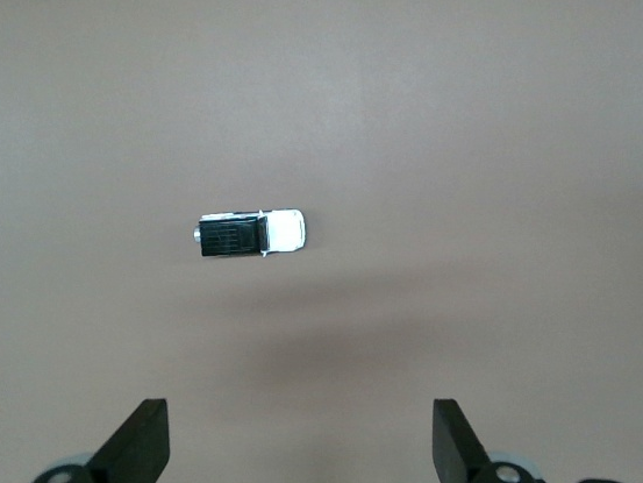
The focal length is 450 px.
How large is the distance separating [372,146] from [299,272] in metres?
0.186

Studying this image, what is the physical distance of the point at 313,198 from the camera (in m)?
0.573

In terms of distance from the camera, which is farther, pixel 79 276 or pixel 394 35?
pixel 79 276

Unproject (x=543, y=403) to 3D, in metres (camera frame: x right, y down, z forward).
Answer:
(0.301, 0.219, 0.603)

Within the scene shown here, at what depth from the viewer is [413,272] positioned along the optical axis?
1.911 ft

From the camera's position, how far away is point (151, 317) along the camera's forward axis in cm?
60.0

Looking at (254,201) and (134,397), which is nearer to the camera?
(254,201)

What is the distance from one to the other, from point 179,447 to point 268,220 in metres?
0.345

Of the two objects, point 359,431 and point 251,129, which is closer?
point 251,129

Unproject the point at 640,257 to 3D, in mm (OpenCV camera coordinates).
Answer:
(414, 21, 572)

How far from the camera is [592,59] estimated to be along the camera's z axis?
539 mm

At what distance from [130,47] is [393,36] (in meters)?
0.321

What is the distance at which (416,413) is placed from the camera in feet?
2.000

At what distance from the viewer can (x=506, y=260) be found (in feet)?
1.893

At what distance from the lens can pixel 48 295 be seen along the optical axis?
0.598 m

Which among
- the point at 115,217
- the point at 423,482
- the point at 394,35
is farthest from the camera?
the point at 423,482

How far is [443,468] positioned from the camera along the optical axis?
134 millimetres

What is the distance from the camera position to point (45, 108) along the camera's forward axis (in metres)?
0.564

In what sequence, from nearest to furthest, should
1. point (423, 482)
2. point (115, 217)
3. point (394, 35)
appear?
1. point (394, 35)
2. point (115, 217)
3. point (423, 482)

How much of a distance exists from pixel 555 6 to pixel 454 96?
15.9 centimetres

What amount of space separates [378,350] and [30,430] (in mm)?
491

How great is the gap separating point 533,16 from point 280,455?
65.3 cm

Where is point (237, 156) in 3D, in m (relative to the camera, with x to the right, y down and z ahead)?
(-0.105, -0.107, 0.567)
